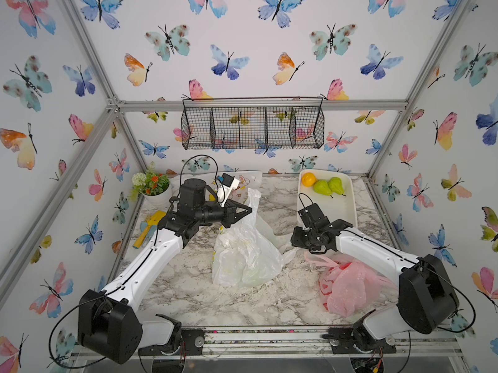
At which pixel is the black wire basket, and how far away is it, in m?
(280, 122), 0.999 m
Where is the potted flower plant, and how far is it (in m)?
(153, 186), 0.985 m
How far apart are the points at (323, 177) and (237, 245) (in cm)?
57.8
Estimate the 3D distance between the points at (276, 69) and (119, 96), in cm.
63.0
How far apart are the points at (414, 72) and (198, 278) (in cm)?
112.2
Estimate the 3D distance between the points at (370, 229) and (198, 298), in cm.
77.5
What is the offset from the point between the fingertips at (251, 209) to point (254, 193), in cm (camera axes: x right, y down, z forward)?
0.9, -5.1, 3.7
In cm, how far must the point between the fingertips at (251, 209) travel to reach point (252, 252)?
17.2
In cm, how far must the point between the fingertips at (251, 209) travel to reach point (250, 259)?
19.0
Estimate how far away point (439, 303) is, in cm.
45.1
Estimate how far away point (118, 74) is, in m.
0.881
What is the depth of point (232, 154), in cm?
118.0
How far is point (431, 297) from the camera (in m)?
0.437
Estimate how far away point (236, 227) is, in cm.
75.6
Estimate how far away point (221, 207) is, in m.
0.665
